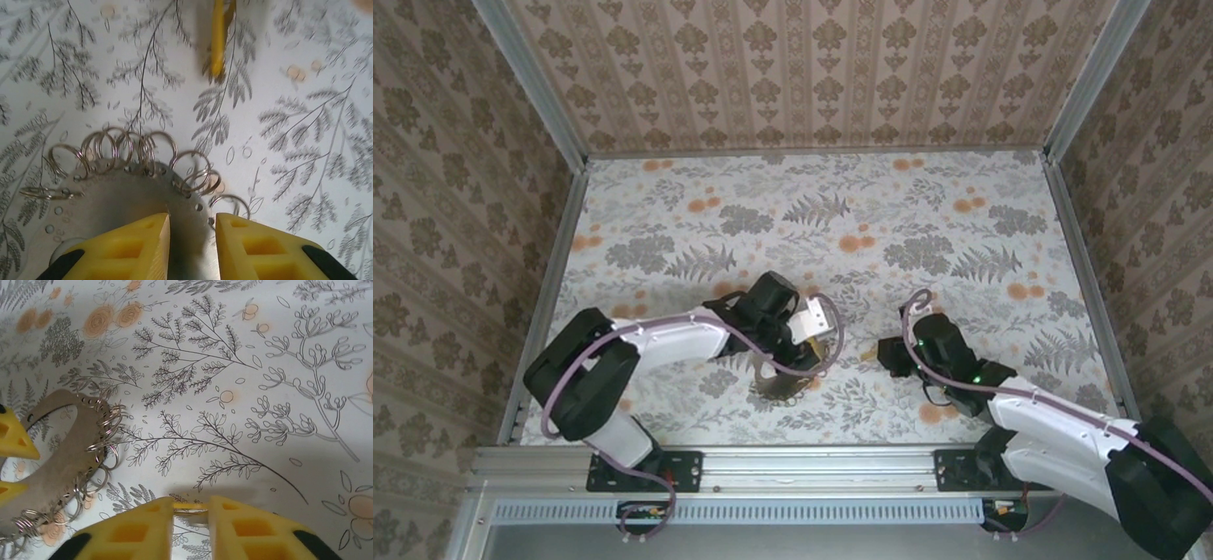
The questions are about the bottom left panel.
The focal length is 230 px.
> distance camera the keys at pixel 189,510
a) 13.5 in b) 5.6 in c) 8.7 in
b)
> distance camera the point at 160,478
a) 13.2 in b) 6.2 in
b)
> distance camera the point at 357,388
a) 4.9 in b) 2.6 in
a)
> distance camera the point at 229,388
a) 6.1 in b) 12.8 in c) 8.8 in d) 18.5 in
a)
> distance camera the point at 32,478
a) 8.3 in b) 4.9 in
a)
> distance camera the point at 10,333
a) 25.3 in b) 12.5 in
b)
